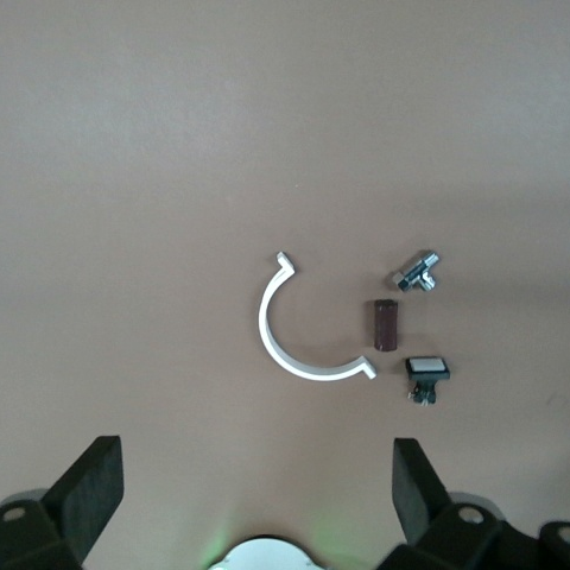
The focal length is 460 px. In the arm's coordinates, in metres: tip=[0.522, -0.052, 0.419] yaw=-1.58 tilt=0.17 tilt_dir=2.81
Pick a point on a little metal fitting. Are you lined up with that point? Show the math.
Little metal fitting: at (418, 276)
Spot straight below the gripper: (296, 255)
Offset right in the picture ≈ 0.147 m
Offset up in the picture ≈ -0.022 m
Picture right, in the arm's axes = (cos(yaw), sin(yaw)) = (cos(-1.58), sin(-1.58)) = (-0.009, -1.000)
Picture up, in the arm's axes = (-sin(yaw), cos(yaw)) = (1.000, -0.009)
Move = offset right × picture right + offset up × picture up = 0.147 × (-0.009, -1.000) + (-0.022) × (1.000, -0.009) = (-0.023, -0.147) m
New position = tip + move = (0.522, -0.052) + (-0.023, -0.147) = (0.499, -0.199) m
Distance to move = √((-0.023)² + (-0.147)²) = 0.149 m
Lined up (within 0.02 m)? 0.149 ≥ 0.02, so no
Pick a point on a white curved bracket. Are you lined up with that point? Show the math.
White curved bracket: at (312, 373)
Spot straight below the gripper: (296, 255)
Offset right in the picture ≈ 0.020 m
Offset up in the picture ≈ -0.155 m
Picture right, in the arm's axes = (cos(yaw), sin(yaw)) = (cos(-1.58), sin(-1.58)) = (-0.009, -1.000)
Picture up, in the arm's axes = (-sin(yaw), cos(yaw)) = (1.000, -0.009)
Move = offset right × picture right + offset up × picture up = 0.020 × (-0.009, -1.000) + (-0.155) × (1.000, -0.009) = (-0.155, -0.019) m
New position = tip + move = (0.522, -0.052) + (-0.155, -0.019) = (0.367, -0.071) m
Distance to move = √((-0.155)² + (-0.019)²) = 0.156 m
Lined up (within 0.02 m)? 0.156 ≥ 0.02, so no
